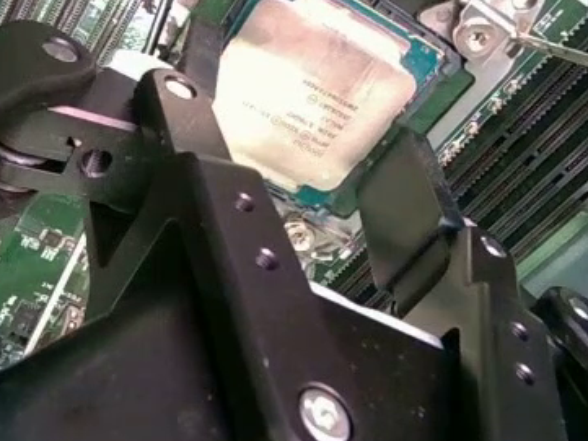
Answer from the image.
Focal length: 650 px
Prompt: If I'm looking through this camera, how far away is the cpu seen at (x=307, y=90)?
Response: 14.7 centimetres

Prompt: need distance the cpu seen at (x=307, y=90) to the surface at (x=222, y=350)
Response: 9.0 centimetres

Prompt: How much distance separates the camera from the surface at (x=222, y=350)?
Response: 7.0 centimetres

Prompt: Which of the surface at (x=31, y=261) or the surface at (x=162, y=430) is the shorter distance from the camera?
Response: the surface at (x=162, y=430)

